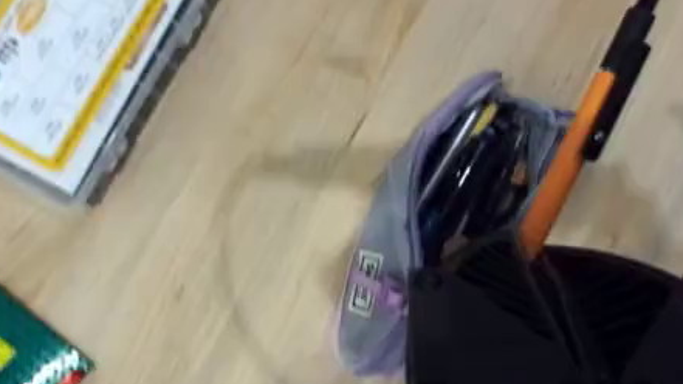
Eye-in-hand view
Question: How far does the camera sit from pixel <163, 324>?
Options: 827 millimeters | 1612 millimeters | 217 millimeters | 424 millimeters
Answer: 424 millimeters

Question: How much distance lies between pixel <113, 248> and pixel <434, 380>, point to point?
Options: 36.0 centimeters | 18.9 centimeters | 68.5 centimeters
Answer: 36.0 centimeters

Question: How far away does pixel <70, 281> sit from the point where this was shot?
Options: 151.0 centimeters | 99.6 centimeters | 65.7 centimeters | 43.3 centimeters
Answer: 43.3 centimeters

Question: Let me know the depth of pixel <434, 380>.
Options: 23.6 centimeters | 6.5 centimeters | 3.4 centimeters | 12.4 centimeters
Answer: 12.4 centimeters

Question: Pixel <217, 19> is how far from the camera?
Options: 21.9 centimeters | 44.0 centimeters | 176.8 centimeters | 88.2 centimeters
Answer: 44.0 centimeters

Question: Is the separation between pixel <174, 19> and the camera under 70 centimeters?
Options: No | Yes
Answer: Yes

